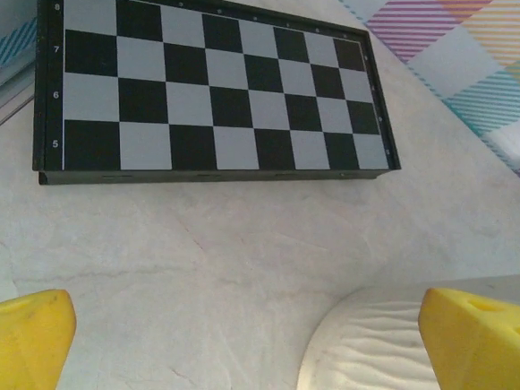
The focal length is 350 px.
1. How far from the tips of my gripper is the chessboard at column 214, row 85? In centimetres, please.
26.0 cm.
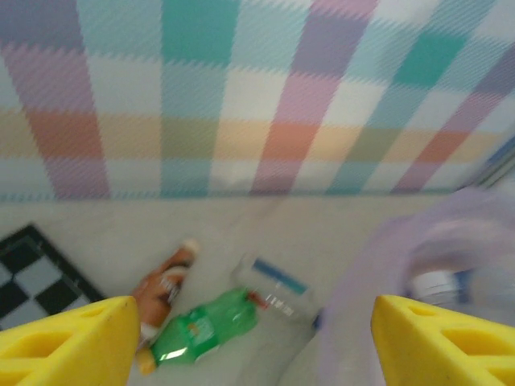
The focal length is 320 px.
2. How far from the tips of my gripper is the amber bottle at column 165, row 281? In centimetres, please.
36.2 cm.
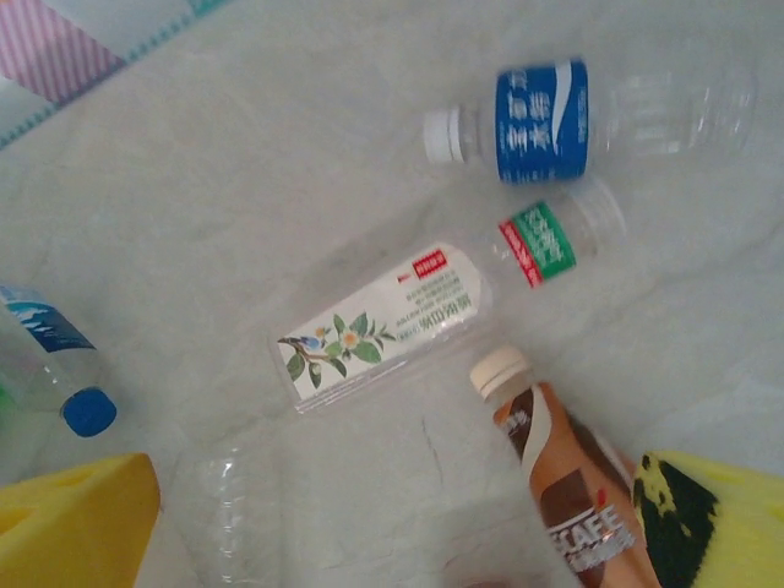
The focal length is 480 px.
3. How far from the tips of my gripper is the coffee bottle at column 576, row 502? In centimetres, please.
17.1 cm.
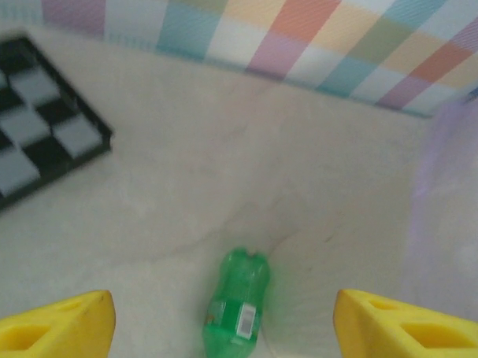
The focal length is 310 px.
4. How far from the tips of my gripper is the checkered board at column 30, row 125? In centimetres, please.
35.3 cm.
